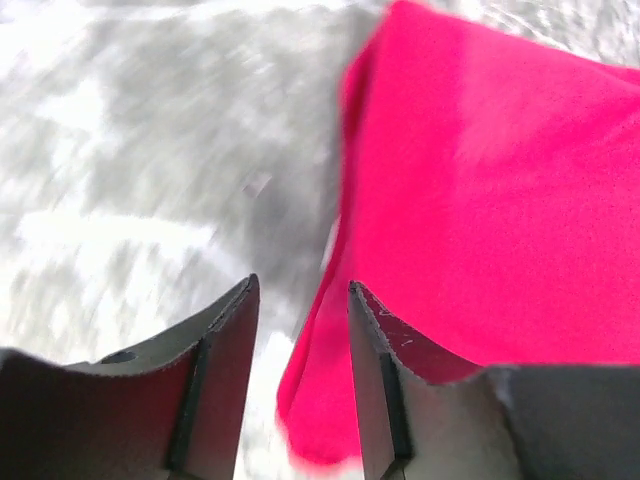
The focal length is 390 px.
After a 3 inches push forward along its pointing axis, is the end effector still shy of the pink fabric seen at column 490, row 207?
No.
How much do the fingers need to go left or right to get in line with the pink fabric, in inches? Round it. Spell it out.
Right three inches.
